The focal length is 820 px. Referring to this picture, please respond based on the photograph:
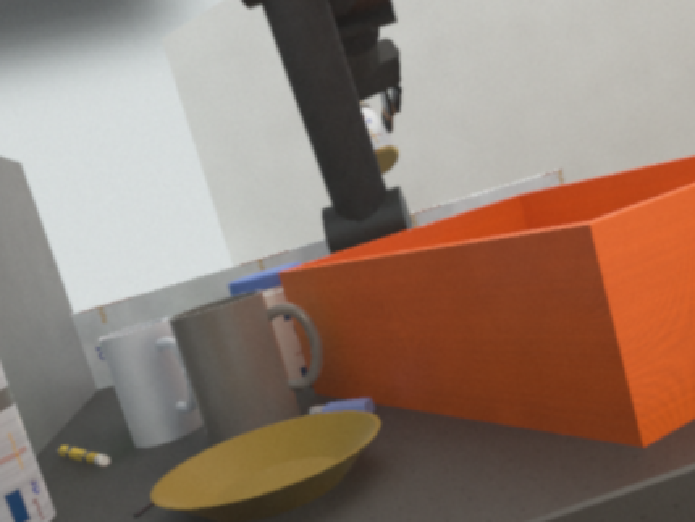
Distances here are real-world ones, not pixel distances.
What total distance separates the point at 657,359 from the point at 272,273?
0.435m

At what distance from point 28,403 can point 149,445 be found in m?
0.221

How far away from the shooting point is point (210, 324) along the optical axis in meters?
0.657

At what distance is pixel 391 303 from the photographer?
595mm

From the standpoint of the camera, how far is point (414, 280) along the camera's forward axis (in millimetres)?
560

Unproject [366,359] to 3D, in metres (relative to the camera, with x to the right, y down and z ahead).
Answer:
(0.015, 0.080, 0.656)

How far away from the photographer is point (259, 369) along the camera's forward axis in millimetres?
668

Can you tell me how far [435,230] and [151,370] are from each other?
1.024ft

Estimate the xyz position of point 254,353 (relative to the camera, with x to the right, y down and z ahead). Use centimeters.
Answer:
(-7.6, 7.5, 66.7)

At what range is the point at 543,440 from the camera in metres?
0.467

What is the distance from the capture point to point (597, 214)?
0.797m

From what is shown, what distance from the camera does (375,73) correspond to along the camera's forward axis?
1253mm

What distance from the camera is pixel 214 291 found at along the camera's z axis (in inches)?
48.97

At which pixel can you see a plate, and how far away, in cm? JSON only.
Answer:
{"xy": [269, 467], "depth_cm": 55.7}
